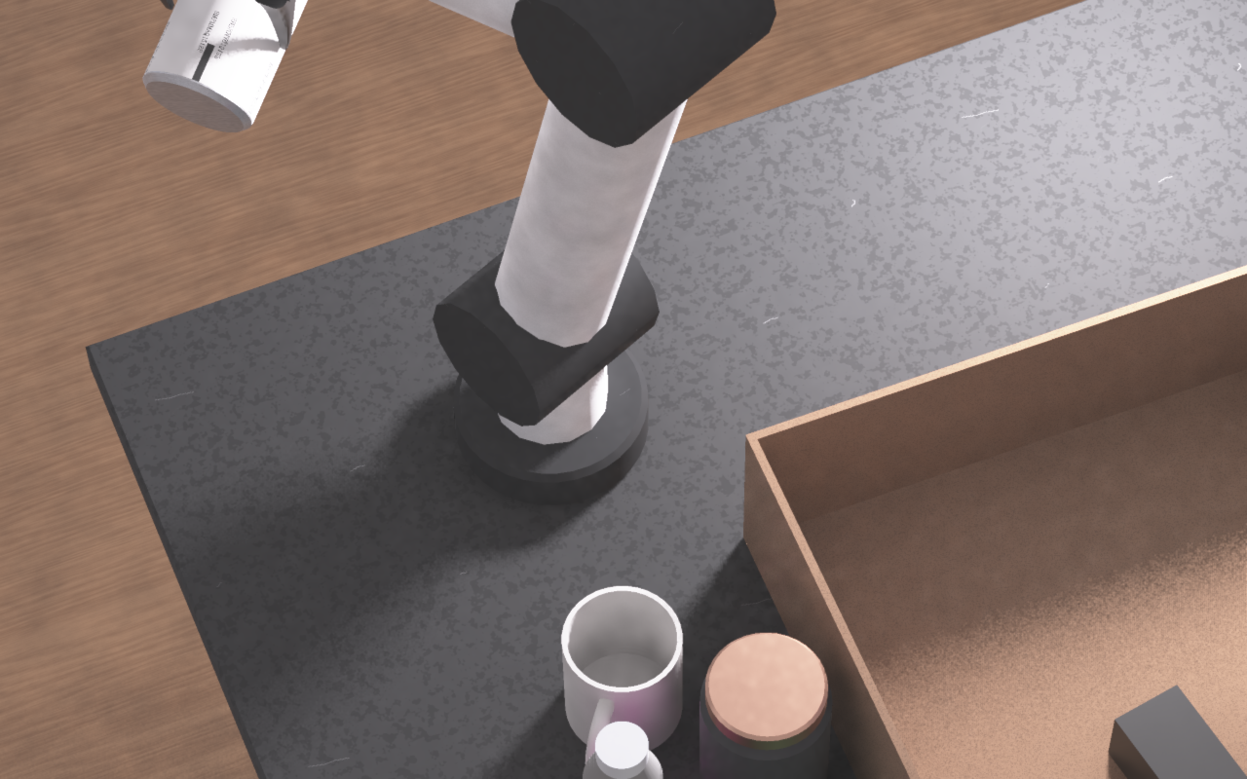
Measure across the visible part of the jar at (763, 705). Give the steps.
Physical size ≈ 7.6 cm
Endpoints: (699, 705), (831, 705)
Size in pixels = 831 − 699 = 132 px
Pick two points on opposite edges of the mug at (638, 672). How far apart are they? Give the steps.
Physical size ≈ 6.9 cm
Endpoints: (564, 676), (682, 670)
Size in pixels = √((682 − 564)² + (676 − 670)²) = 118 px
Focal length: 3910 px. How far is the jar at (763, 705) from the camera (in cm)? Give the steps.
Distance from the camera = focal length × physical size ÷ size in pixels = 3910 × 7.6 ÷ 132 = 225.1 cm
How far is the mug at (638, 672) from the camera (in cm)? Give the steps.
Distance from the camera = focal length × physical size ÷ size in pixels = 3910 × 6.9 ÷ 118 = 228.6 cm
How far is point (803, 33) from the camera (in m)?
3.828
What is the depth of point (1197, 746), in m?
2.293
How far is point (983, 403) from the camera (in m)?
2.392
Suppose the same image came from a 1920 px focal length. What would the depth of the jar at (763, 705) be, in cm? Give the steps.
Distance from the camera = focal length × physical size ÷ size in pixels = 1920 × 7.6 ÷ 132 = 110.5 cm
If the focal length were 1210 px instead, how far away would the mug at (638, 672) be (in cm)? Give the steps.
Distance from the camera = focal length × physical size ÷ size in pixels = 1210 × 6.9 ÷ 118 = 70.8 cm
